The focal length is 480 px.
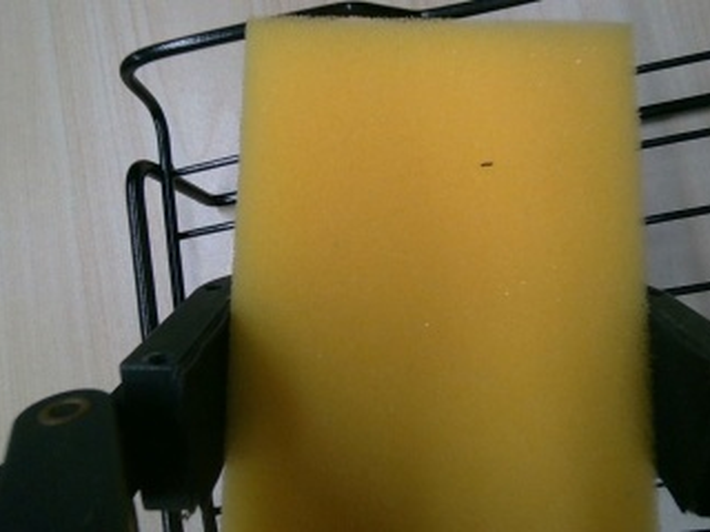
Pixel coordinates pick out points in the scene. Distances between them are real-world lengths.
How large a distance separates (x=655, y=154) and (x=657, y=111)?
0.013 metres

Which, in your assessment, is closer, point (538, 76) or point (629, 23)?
point (538, 76)

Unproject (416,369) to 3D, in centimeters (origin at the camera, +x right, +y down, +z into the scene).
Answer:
(1.0, 1.6, 7.5)

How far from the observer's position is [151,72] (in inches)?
6.72

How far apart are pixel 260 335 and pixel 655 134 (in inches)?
5.21

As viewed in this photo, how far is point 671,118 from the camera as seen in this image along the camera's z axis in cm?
13.8

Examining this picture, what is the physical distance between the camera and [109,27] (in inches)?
6.90

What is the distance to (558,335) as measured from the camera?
7.5 centimetres

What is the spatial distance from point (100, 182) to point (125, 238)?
22 mm

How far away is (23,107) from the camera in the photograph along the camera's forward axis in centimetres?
17.9

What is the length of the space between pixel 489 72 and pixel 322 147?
2.6cm

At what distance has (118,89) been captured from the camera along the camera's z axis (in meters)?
0.172

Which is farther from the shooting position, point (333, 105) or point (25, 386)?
point (25, 386)

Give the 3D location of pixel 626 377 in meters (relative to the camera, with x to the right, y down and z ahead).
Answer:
(0.044, 0.018, 0.076)

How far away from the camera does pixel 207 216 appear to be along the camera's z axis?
6.41 inches

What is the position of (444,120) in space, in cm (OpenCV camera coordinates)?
(1.3, -2.1, 6.8)

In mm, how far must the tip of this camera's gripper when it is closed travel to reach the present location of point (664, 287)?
79

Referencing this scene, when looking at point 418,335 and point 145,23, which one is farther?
point 145,23

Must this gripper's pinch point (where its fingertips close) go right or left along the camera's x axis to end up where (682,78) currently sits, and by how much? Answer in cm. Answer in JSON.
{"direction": "right", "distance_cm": 8.4}

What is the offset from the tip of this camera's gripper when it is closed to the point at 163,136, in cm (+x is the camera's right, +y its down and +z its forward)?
(-6.5, -4.3, 1.8)

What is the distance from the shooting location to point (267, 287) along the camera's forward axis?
7.4cm

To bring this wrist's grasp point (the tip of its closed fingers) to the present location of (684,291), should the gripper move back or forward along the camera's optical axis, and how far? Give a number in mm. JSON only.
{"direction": "forward", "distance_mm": 22}

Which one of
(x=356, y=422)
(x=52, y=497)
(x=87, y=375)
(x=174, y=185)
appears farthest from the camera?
(x=87, y=375)

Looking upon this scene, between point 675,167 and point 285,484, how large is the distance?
0.137 m

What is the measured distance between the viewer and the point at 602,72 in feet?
0.221

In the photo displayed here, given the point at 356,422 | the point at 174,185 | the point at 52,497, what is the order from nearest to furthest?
the point at 52,497, the point at 356,422, the point at 174,185

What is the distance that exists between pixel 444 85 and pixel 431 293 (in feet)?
0.101
